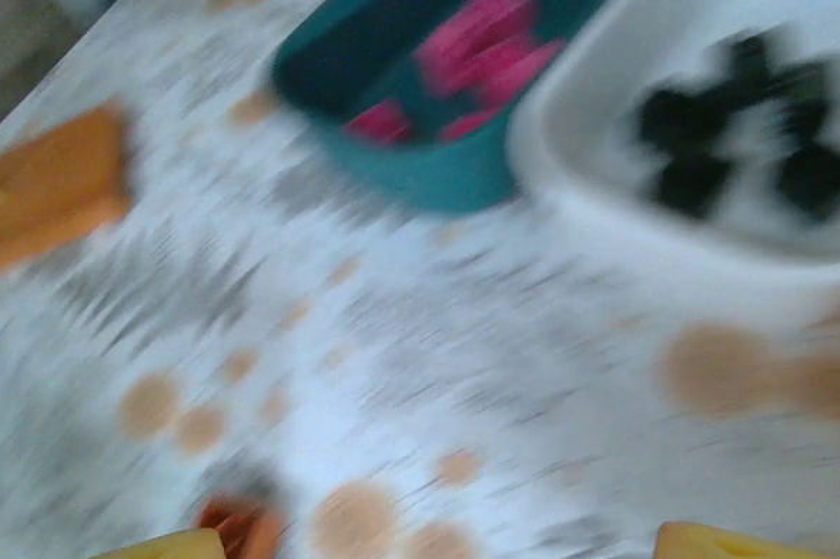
Prompt: Would you say the reddish-brown lego at [247, 526] or the teal tray at [345, 60] is farther from the gripper's fingertips?
A. the teal tray
B. the reddish-brown lego
Response: A

Prompt: Seen in this image, does the pink lego at [382, 121] lie right or left of the gripper?
A. left
B. right
Response: A

Prompt: Direction in the image for moving the pink lego at [382, 121] to the reddish-brown lego at [247, 526]? Pick up or down.
A. down
B. up
Response: A

